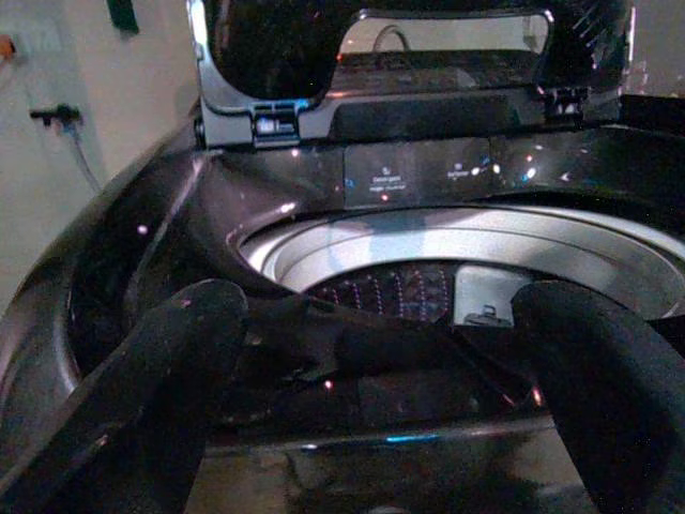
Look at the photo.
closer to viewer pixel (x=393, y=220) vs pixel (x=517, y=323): pixel (x=517, y=323)
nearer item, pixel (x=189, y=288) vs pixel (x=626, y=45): pixel (x=189, y=288)
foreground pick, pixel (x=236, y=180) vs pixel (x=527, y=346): pixel (x=527, y=346)
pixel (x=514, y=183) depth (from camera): 55 centimetres
